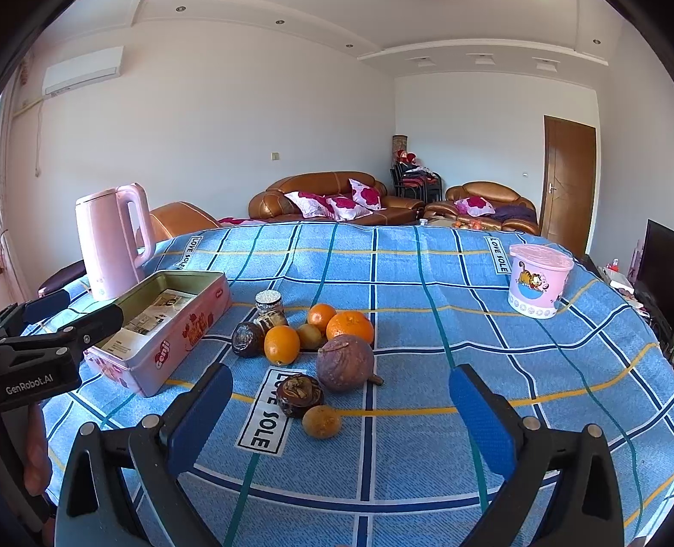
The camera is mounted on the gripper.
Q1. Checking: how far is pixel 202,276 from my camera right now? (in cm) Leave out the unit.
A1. 36.0

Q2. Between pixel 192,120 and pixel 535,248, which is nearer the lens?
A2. pixel 535,248

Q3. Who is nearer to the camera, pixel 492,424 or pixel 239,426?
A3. pixel 492,424

